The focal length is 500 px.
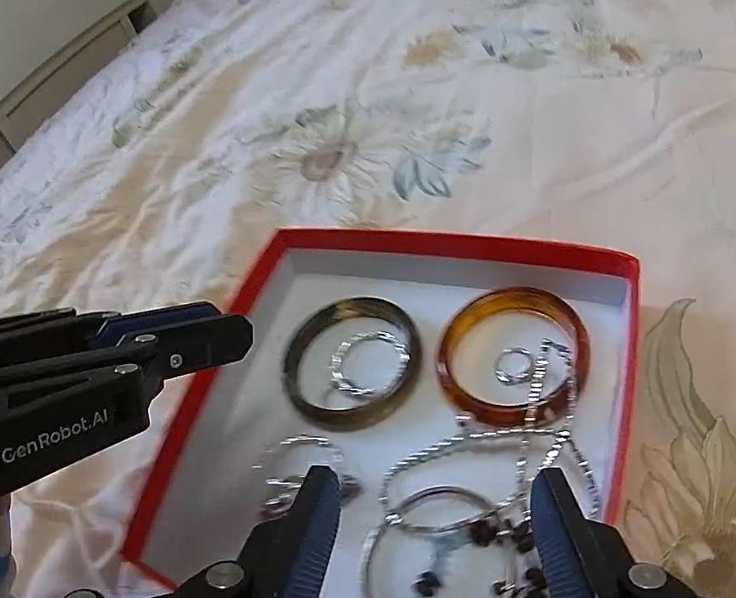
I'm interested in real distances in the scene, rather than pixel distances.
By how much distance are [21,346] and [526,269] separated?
23.3 cm

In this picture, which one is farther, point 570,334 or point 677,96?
point 677,96

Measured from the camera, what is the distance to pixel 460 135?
36.5cm

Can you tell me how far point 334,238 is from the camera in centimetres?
28.6

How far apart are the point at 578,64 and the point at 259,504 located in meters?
0.43

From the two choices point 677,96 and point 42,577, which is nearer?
point 42,577

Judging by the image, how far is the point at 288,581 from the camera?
76mm

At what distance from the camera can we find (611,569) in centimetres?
7.1

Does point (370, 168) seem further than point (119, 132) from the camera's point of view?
No

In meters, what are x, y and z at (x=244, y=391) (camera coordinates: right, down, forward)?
(-0.071, 0.051, 0.279)

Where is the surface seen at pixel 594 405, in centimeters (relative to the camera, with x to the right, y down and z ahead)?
(10.2, 4.7, 21.0)

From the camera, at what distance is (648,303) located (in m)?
0.23

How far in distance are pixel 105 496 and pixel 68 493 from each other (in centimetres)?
3.7

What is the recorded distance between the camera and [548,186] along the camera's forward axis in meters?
0.30

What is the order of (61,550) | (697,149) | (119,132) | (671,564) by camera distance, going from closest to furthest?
(671,564) < (61,550) < (697,149) < (119,132)

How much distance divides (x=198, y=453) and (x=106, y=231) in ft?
1.06

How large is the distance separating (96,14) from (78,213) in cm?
181.3

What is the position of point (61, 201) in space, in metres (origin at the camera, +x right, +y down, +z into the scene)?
(-0.399, -0.134, 0.561)

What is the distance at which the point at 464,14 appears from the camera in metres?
0.55

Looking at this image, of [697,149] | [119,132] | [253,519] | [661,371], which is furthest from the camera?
[119,132]

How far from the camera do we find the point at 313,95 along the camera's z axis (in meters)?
0.49

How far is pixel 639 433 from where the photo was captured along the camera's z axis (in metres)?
0.20

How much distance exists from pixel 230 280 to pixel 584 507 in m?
0.27
